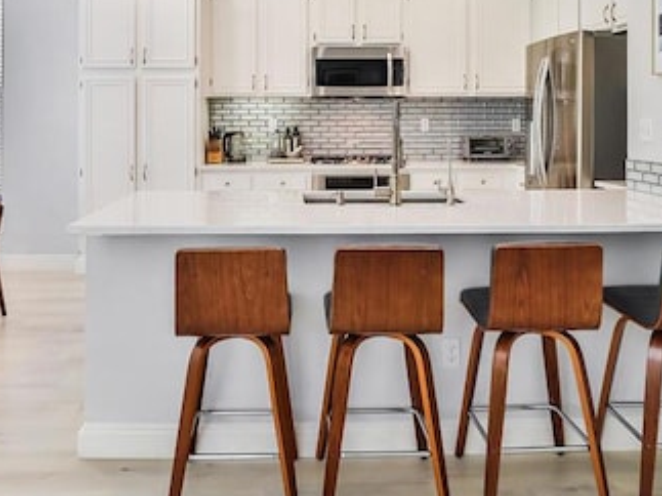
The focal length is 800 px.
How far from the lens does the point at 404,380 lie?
9.94 ft

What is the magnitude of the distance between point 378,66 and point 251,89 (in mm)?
1001

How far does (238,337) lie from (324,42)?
163 inches

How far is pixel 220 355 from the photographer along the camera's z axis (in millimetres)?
2969

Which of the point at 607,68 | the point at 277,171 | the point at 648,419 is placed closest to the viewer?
the point at 648,419

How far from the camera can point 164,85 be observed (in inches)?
235

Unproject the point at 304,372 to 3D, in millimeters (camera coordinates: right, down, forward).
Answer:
(-101, 453, 2997)

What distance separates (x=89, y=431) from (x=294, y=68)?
3867 millimetres

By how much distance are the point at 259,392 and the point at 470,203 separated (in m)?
1.19

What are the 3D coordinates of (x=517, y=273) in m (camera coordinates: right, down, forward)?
(0.56, 0.07, 2.47)

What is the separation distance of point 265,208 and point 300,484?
107 centimetres

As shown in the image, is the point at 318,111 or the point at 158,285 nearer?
the point at 158,285

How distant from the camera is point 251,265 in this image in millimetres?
2403

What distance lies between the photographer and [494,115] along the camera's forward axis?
6.58m

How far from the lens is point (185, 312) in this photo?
7.92ft

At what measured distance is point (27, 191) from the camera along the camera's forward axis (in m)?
6.67

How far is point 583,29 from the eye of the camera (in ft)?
16.0

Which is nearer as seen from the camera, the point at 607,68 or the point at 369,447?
the point at 369,447

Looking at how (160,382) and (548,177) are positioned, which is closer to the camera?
(160,382)

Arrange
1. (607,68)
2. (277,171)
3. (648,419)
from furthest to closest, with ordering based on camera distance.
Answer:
(277,171) → (607,68) → (648,419)

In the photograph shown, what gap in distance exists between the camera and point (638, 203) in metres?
3.34

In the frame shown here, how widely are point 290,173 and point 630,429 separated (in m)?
3.69

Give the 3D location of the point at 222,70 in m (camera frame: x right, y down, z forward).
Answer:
(-0.85, -1.39, 6.19)
